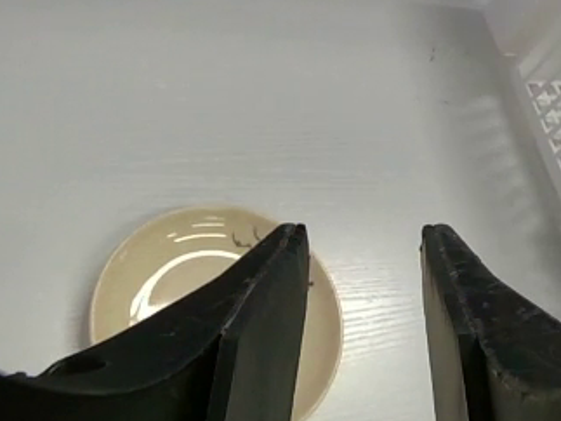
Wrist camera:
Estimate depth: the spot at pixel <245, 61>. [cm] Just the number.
53.7

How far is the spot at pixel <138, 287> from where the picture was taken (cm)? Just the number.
42.2

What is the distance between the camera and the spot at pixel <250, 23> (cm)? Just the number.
55.8

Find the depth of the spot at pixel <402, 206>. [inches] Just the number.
20.3

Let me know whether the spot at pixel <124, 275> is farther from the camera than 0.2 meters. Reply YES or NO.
YES

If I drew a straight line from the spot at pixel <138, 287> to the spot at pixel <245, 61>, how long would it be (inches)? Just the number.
8.1

